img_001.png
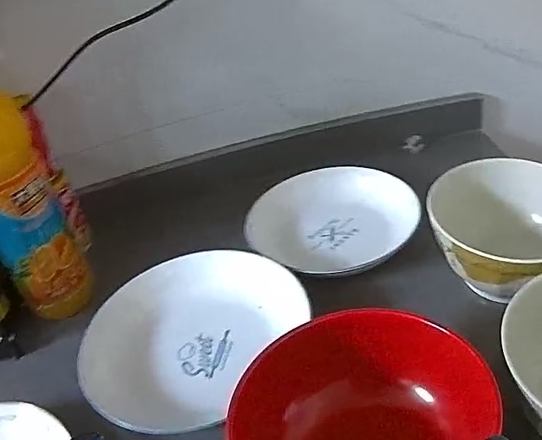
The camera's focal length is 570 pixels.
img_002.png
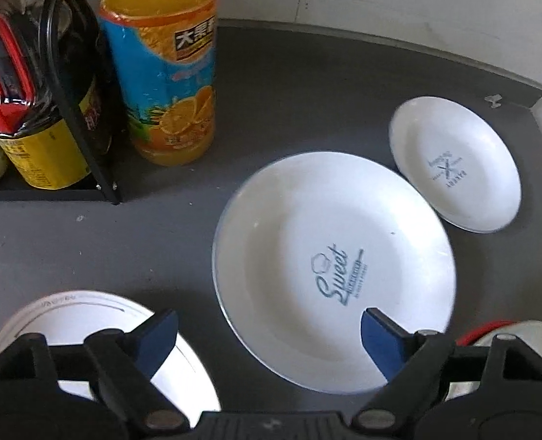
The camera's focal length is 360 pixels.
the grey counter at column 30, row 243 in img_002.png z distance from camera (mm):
285
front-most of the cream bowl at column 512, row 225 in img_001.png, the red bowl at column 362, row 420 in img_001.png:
red bowl
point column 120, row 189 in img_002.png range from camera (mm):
319
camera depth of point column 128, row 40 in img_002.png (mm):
194
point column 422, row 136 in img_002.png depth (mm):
384
